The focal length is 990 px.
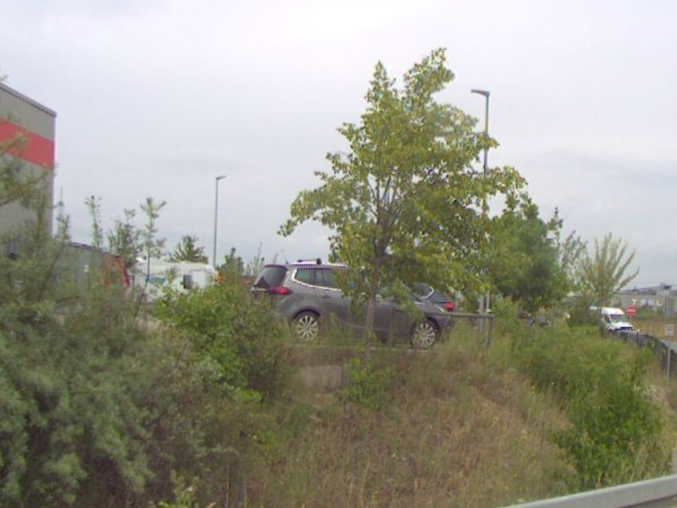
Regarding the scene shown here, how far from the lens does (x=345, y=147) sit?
1622cm

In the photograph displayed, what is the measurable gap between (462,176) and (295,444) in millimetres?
4446

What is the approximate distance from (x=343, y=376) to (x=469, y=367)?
232 cm

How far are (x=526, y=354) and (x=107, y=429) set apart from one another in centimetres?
1073

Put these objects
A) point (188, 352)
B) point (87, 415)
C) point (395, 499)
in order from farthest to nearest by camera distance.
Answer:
point (395, 499), point (188, 352), point (87, 415)

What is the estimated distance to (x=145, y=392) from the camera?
9659mm

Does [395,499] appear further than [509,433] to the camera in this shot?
No

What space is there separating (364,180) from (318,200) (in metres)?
0.92

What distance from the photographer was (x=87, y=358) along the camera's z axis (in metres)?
8.90

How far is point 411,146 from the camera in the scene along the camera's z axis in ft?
46.7

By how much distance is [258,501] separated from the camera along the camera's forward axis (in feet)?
36.8

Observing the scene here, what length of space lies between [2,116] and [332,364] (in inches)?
303

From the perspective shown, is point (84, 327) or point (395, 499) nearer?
point (84, 327)

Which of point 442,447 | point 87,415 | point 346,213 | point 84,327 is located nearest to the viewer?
point 87,415

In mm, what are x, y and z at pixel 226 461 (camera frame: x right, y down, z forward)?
(-1290, 2297, 11127)

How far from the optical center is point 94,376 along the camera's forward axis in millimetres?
8831

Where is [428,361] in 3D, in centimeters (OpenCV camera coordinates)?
(150, 173, 1650)

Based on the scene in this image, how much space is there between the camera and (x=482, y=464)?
554 inches

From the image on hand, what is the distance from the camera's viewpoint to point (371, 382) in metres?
14.4

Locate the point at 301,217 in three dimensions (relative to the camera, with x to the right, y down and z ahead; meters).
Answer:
(-0.55, -0.51, 14.81)

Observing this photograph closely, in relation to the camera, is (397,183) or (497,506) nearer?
(497,506)

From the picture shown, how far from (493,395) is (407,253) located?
3.13 metres

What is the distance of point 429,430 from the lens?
1426 cm
